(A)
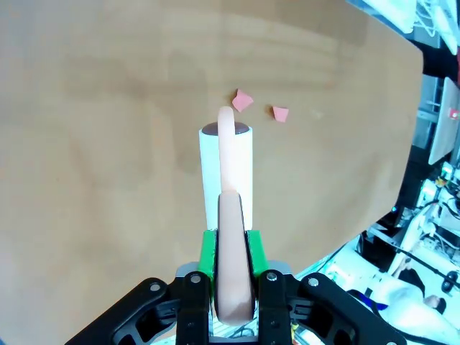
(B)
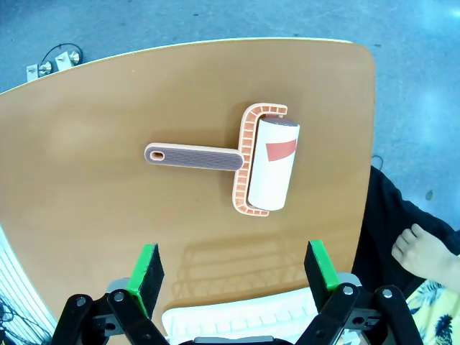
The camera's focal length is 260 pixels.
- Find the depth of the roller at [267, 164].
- 276 millimetres.
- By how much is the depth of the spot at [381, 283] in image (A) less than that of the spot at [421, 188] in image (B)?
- 680 millimetres.
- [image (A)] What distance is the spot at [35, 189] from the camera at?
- 217 millimetres.
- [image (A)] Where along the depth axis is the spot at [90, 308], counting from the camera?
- 298 millimetres.
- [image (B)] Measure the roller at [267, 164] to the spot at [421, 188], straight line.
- 1700 millimetres.
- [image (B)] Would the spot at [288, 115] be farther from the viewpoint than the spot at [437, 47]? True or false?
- False.
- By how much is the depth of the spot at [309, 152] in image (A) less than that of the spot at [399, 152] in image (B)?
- 861 millimetres.
